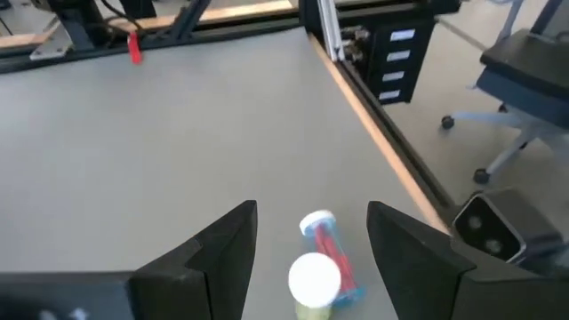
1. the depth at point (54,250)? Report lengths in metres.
~0.233 metres
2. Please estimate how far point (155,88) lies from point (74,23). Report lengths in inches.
~6.8 inches
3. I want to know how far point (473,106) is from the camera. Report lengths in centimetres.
~164.2 centimetres
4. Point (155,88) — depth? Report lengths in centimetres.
~39.2 centimetres
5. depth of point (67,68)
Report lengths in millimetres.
~444 millimetres
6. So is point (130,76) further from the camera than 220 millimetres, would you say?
yes
